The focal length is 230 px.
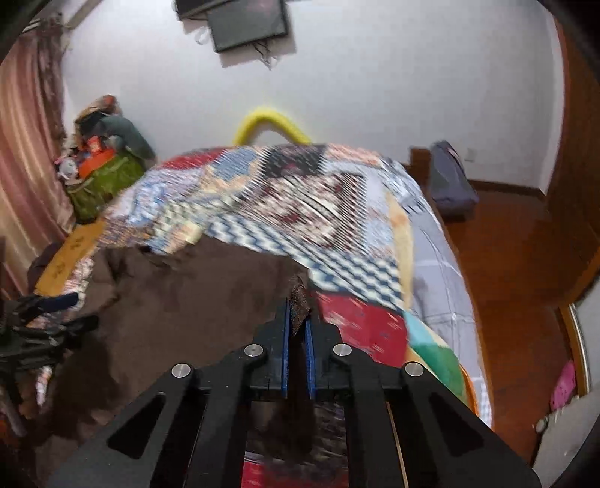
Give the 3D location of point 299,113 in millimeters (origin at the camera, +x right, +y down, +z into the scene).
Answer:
(34, -748, 1129)

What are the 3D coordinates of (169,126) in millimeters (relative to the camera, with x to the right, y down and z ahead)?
(-822, -813, 1224)

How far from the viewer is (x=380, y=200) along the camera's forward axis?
39.9 cm

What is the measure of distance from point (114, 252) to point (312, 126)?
1.182m

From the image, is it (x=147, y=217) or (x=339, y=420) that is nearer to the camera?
(x=339, y=420)

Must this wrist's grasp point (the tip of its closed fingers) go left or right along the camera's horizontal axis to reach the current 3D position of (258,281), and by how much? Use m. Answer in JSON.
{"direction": "left", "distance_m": 0.033}

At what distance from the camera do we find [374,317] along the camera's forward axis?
18.3cm

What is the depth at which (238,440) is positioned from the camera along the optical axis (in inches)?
1.68

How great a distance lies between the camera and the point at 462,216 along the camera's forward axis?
104.2 cm

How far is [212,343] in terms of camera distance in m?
0.183

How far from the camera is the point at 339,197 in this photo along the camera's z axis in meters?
0.408

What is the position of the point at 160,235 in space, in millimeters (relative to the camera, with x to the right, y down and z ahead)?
(-285, -29, 440)

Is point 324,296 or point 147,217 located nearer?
point 324,296

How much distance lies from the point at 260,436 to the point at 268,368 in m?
0.111

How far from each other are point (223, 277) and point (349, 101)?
47.60 inches

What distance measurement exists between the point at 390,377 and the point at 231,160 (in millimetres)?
613

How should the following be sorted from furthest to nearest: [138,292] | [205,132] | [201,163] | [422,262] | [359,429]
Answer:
[205,132] > [201,163] > [422,262] > [138,292] > [359,429]

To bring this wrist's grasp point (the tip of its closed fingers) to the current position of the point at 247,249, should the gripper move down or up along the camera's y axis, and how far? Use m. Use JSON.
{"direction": "up", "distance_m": 0.036}

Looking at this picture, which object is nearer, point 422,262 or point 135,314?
point 135,314

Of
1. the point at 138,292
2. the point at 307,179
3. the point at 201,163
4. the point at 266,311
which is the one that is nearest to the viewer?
the point at 266,311

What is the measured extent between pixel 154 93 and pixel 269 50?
796 millimetres

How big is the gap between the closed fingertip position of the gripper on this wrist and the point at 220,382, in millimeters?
74

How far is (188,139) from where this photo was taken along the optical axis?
4.237 feet

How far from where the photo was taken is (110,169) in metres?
1.114

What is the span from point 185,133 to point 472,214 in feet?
6.072

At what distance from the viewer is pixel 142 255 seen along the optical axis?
281 mm

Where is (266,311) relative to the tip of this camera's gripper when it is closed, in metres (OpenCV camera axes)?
(-0.024, 0.017, 0.067)
